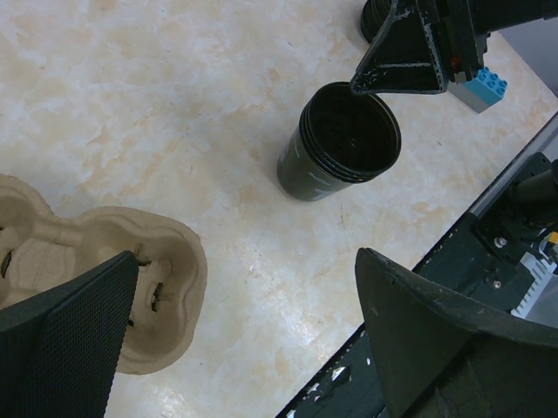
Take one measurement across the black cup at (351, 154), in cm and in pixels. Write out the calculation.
Actual size ~ 8.3 cm
Endpoints: (297, 127), (384, 171)
Size in pixels = sqrt((384 - 297)**2 + (171 - 127)**2) = 97 px
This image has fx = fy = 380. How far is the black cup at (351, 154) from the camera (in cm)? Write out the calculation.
Distance = focal length * actual size / size in pixels = 380 * 8.3 / 97 = 32.5 cm
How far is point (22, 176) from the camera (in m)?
0.333
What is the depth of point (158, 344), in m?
0.263
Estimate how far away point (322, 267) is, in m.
0.391
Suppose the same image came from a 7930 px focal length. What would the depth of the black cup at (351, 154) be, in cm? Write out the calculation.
Distance = focal length * actual size / size in pixels = 7930 * 8.3 / 97 = 678.5 cm
